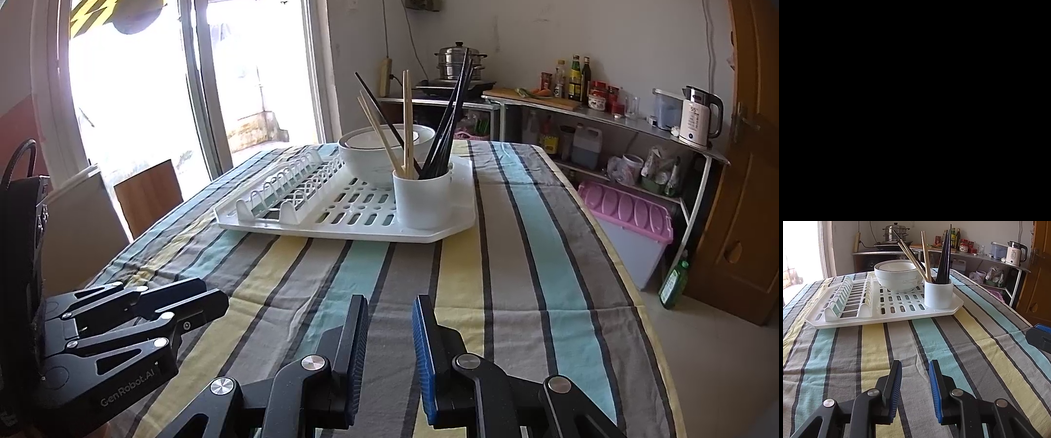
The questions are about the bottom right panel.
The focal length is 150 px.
Operator: At what distance from the camera does point x=899, y=255 appear? A rough figure will do.
Robot: about 54 inches
Operator: How far off is point x=812, y=343 from whoever took this picture? A rough figure will do.
Robot: about 9 inches
Operator: Please report the distance between the lens and the white drying rack seen at x=885, y=312. A rough figure will do.
Robot: about 13 inches
